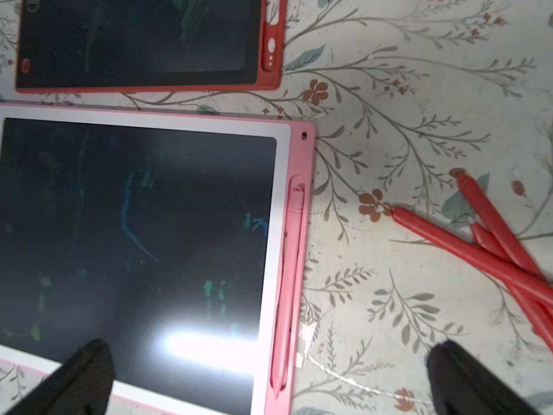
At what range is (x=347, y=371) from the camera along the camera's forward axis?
0.205 meters

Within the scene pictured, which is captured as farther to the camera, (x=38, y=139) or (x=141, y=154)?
(x=38, y=139)

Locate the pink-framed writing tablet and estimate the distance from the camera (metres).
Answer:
(125,241), 0.235 metres

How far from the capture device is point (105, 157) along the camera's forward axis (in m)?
0.238

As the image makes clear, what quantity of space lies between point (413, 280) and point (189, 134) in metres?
0.166

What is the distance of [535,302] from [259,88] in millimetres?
192

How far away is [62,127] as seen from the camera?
24.6cm

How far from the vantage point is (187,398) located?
0.226 meters

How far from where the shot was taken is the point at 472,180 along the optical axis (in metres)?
0.182

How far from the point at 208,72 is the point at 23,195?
174 mm

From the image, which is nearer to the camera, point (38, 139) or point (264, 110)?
point (264, 110)

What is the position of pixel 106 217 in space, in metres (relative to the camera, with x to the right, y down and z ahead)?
(-0.123, 0.006, 0.238)

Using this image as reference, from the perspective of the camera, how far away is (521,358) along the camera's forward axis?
0.598 ft

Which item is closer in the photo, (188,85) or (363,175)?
(363,175)

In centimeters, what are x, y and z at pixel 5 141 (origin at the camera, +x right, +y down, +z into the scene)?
(-21.8, -5.1, 25.9)

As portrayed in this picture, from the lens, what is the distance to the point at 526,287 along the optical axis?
0.173 metres

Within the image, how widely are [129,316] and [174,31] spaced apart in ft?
0.620

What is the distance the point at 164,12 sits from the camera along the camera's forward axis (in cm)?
22.5
